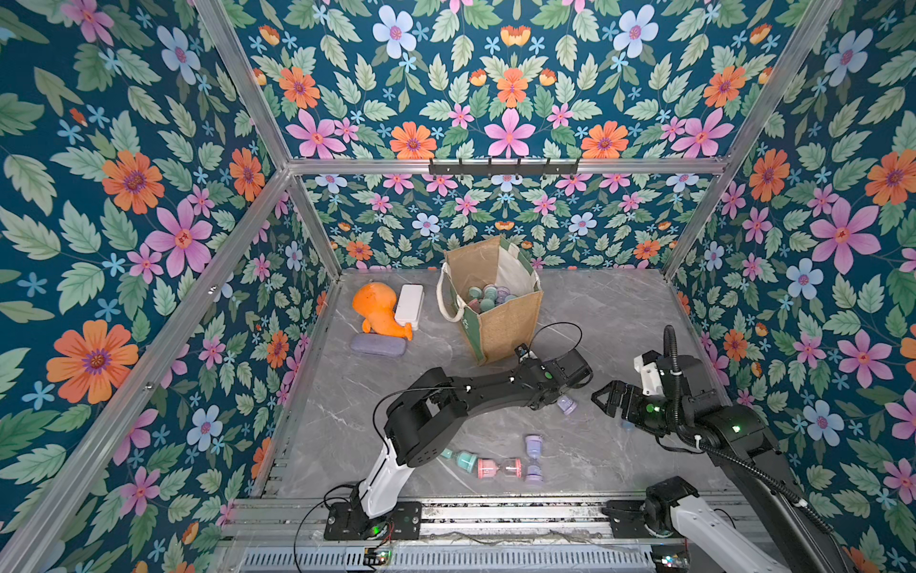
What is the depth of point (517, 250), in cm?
95.5
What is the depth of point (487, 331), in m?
0.89
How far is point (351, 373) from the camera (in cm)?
99.0
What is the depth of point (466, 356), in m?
1.01
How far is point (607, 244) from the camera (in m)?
1.19
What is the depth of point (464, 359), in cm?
101.2
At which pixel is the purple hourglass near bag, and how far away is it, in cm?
(503, 291), 106.9 cm
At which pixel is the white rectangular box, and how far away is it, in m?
(410, 301), 1.089 m
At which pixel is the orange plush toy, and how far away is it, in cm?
(375, 302), 104.1 cm
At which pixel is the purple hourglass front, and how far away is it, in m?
(534, 442), 0.840 m
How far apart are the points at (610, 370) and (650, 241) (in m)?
0.48
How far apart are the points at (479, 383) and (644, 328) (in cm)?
72.8
